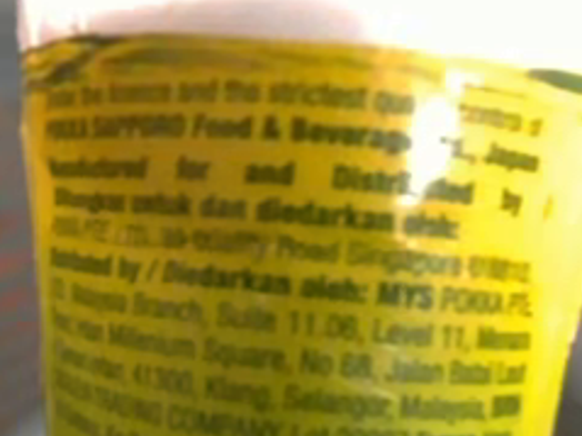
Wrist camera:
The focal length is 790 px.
Input: Estimate depth: the spot at pixel (135,429). Round it. Write numbers in words.
Output: Six centimetres.
Input: What's the straight distance from the spot at pixel (485,266) over to the spot at pixel (135,429)? Round it. Write numbers in words.
Output: Three centimetres.
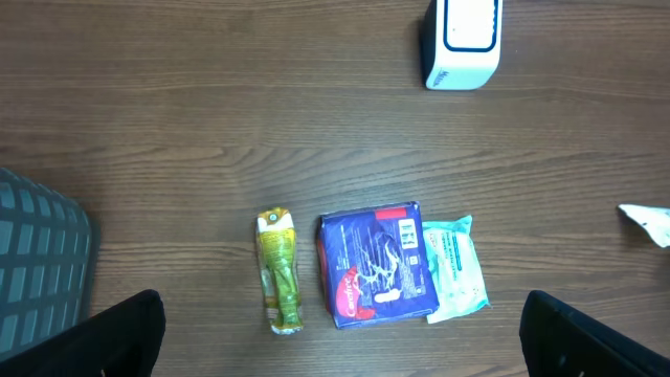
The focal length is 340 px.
Input: Estimate depth: the spot at pixel (623,352). Round it. Write numbers in words.
Output: Six centimetres.
Input: What's the straight distance from the spot at pixel (516,28) over to the spot at pixel (623,352)? Round it. Write numbers in words.
Output: Fifty-nine centimetres.
